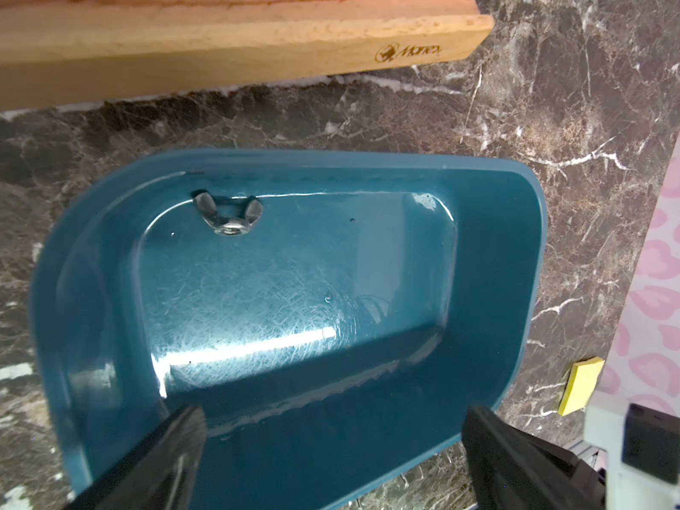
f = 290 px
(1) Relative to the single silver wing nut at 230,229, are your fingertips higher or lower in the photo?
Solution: lower
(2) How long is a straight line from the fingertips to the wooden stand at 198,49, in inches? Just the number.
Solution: 4.6
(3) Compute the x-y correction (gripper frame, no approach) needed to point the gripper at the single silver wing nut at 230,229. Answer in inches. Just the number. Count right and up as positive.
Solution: -2.1, 1.3
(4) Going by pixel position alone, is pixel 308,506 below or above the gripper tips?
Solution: below
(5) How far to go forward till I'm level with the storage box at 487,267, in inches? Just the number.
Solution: 5.0
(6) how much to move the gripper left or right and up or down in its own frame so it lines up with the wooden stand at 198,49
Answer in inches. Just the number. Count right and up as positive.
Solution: -1.6, 4.0
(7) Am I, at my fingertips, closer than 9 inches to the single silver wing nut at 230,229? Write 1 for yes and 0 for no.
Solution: 1
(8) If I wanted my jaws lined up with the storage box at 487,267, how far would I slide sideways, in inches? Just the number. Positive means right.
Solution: 4.6
